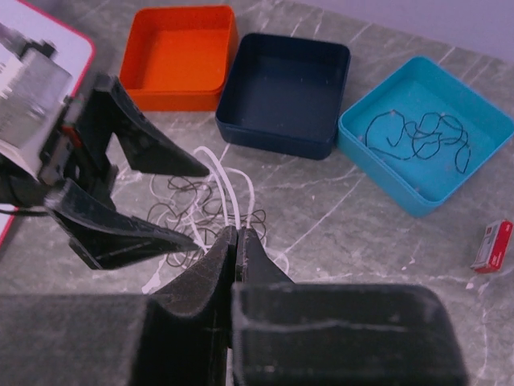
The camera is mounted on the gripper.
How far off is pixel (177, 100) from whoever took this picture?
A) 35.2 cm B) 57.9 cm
B) 57.9 cm

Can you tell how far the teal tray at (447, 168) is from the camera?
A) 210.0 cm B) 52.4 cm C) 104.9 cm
B) 52.4 cm

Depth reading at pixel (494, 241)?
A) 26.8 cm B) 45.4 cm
B) 45.4 cm

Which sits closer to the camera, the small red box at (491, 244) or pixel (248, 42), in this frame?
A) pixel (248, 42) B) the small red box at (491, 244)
B) the small red box at (491, 244)

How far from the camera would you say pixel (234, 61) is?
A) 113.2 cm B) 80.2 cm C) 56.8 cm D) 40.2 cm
C) 56.8 cm

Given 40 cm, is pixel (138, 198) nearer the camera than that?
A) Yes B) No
B) No

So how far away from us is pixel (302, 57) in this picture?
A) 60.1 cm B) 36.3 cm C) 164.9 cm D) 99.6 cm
A) 60.1 cm

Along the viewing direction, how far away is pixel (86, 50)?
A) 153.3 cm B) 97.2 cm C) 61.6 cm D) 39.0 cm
C) 61.6 cm

